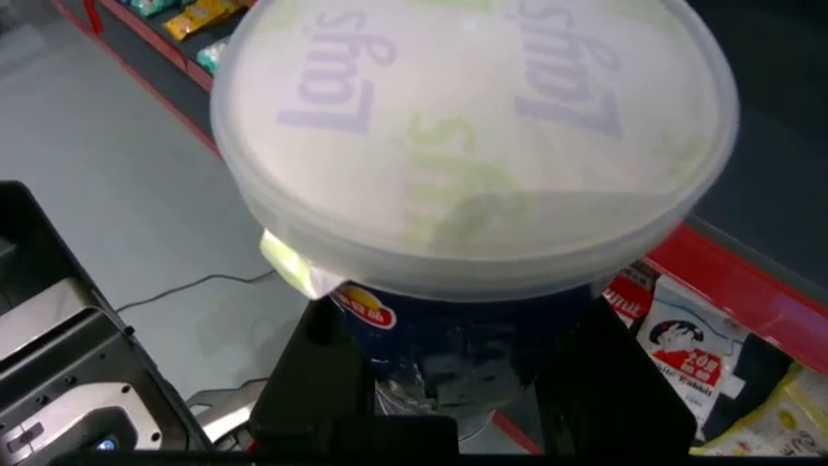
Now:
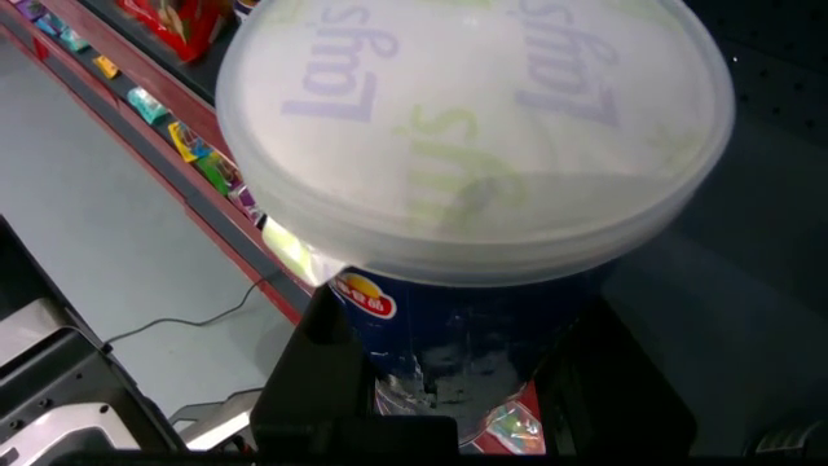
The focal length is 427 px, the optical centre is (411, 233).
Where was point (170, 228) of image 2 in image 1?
[219, 192]
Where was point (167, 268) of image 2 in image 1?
[217, 229]
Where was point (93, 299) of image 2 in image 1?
[147, 256]
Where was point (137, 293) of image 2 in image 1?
[189, 251]
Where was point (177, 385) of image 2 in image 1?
[227, 336]
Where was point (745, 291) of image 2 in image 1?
out of view
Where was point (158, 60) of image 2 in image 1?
out of view
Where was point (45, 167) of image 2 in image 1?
[101, 133]
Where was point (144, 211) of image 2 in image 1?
[194, 176]
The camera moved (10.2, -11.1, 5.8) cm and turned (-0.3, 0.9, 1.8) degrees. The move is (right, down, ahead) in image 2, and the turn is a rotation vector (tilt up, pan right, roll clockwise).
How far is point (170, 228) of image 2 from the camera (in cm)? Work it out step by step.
In image 1: (219, 192)
Lens distortion: small
Without the rotation = (219, 192) rotated by (0.3, -0.9, -1.8) degrees = (210, 196)
Shift in x = 210 - 170 = 40 px
Pixels from centre = 210 - 411 = -201 px
Depth = (focal length · move right - pixels from centre · move ahead) / shift = (427 · 10.2 - (-201) · 5.8) / 40 = (4355.4 - (-1165.8)) / 40 = 5521.2 / 40 = 138.0 cm
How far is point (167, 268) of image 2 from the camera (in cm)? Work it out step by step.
In image 1: (217, 229)
Lens distortion: small
Without the rotation = (217, 229) rotated by (0.3, -0.9, -1.8) degrees = (209, 233)
Shift in x = 209 - 167 = 42 px
Pixels from centre = 209 - 411 = -202 px
Depth = (focal length · move right - pixels from centre · move ahead) / shift = (427 · 10.2 - (-202) · 5.8) / 42 = (4355.4 - (-1171.6)) / 42 = 5527 / 42 = 131.6 cm
